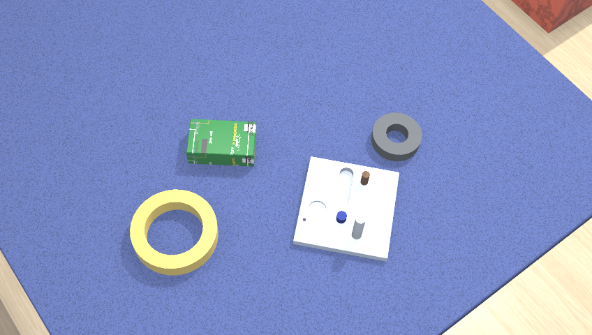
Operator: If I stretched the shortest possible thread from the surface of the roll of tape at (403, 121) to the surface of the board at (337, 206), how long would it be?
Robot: Approx. 2.3 cm.
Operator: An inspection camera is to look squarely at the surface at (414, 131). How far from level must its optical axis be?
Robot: Approx. 90 deg.
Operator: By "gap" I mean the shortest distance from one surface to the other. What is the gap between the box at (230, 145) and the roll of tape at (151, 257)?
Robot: Approx. 5.4 cm.
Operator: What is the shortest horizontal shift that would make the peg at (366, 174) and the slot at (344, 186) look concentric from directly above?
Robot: Approx. 2.9 cm.
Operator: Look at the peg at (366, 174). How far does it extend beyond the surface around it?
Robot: Approx. 2.2 cm.
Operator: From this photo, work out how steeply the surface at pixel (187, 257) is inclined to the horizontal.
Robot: Approx. 0 deg.
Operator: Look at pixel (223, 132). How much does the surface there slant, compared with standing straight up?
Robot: Approx. 90 deg.
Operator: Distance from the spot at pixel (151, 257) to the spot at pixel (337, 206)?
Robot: Approx. 25.4 cm.
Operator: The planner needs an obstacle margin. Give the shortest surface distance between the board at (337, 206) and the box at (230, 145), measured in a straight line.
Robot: Approx. 7.6 cm.
